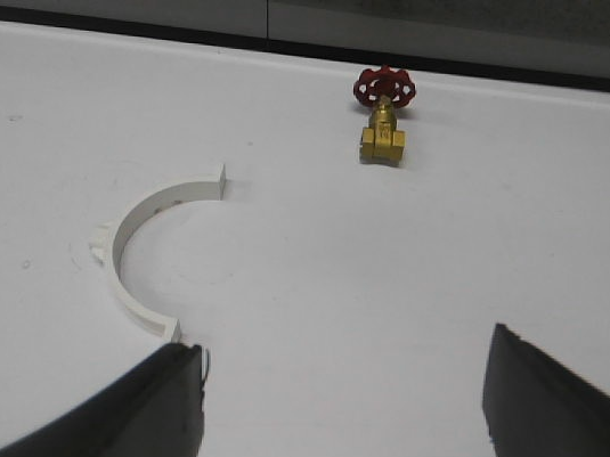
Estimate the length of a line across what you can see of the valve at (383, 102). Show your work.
True size: about 7.5 cm
Endpoints: (377, 158), (387, 66)
Size in the image = sqrt((387 - 377)^2 + (158 - 66)^2) = 93 px
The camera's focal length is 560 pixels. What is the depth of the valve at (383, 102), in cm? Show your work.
Depth = focal length * true size / size in the image = 560 * 7.5 / 93 = 45.2 cm
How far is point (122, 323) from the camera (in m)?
0.359
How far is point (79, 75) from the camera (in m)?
0.480
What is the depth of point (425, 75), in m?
0.530
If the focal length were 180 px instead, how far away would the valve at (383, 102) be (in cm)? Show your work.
Depth = focal length * true size / size in the image = 180 * 7.5 / 93 = 14.5 cm
